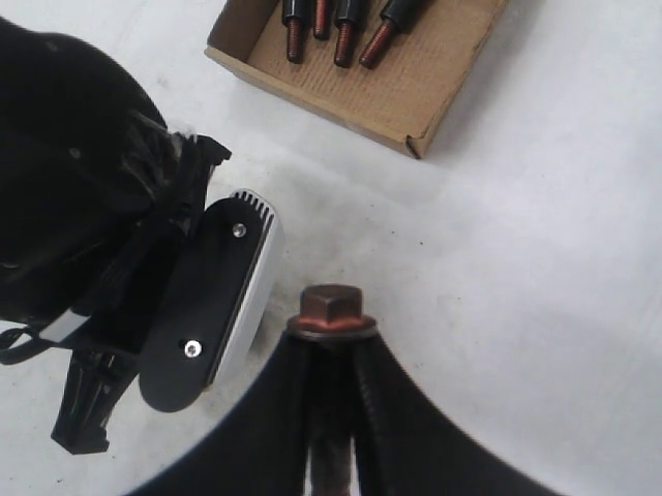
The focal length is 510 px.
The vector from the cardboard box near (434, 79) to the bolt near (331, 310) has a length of 24.7 centimetres.
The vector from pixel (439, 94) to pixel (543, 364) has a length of 16.7 centimetres.
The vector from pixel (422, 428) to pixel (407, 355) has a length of 22.6 centimetres.
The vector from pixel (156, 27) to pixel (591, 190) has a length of 32.8 centimetres.
